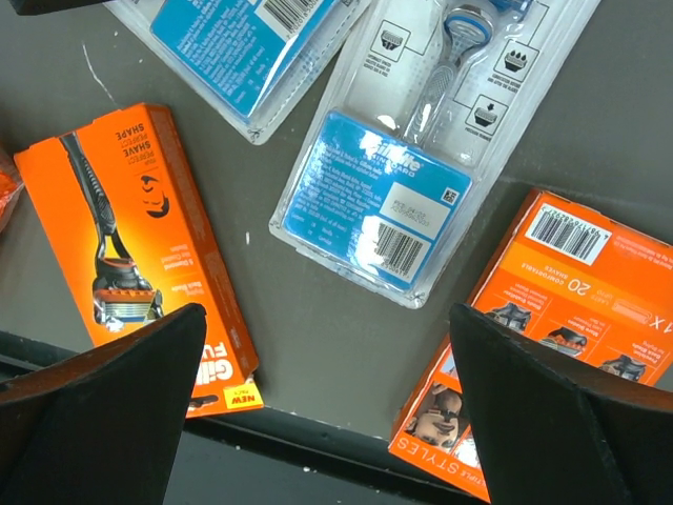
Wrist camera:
Q: Compared with the spot now at the image centre, does the long orange box at [113, 192] slip out of the picture later or earlier when the camera turns right?
A: earlier
Q: Hit the blister pack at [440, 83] sideways toward the nearest side edge of the frame. Which way is that, left or right?
A: right
